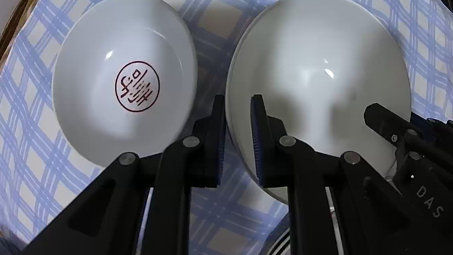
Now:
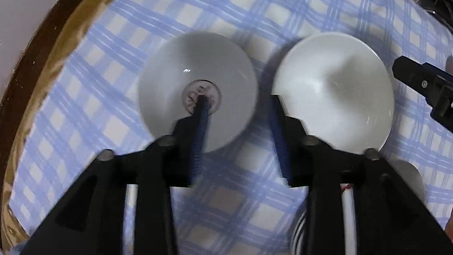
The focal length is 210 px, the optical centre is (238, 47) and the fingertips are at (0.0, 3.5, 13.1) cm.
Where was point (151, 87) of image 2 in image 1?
[70, 70]
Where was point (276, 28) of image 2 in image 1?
out of view
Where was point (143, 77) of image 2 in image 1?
[59, 57]
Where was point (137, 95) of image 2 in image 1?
[53, 79]
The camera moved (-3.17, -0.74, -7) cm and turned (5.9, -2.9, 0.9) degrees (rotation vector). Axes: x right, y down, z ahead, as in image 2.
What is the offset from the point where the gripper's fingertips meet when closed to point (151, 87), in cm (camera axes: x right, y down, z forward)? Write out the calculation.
In image 1: (70, 70)
Lens distortion: too large to triangulate
Estimated depth ~ 19.6 cm
Right of the camera ~ -8.8 cm
Down from the camera ~ 4.1 cm
From the fingertips = (right, down, depth) - fingertips = (-8.8, 4.1, 19.6) - (0.0, 3.5, 13.1) = (-8.8, 0.6, 6.5) cm
Would closing now pinch that exact spot? no
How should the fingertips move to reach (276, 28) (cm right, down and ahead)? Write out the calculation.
In image 1: out of view, so can't triangulate
Estimated depth ~ 26.3 cm
Right of the camera = (x - centre x) * depth / focal length = (276 - 238) * 26.3 / 210 = 4.8 cm
Down from the camera = (y - centre y) * depth / focal length = (28 - 47) * 26.3 / 210 = -2.4 cm
From the fingertips = (right, down, depth) - fingertips = (4.8, -2.4, 26.3) - (0.0, 3.5, 13.1) = (4.8, -5.9, 13.2) cm
Would closing now pinch that exact spot? no
